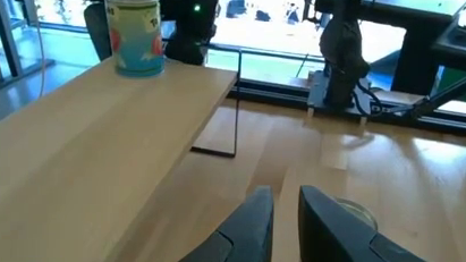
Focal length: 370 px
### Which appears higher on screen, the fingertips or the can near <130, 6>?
In the image, the can near <130, 6> appears higher than the fingertips.

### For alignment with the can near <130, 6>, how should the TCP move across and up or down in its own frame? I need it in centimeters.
Move the gripper 15.2 centimeters left and 5.5 centimeters up.

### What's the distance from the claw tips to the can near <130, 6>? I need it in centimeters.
Something like 39.8 centimeters.

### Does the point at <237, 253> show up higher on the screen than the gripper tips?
No.

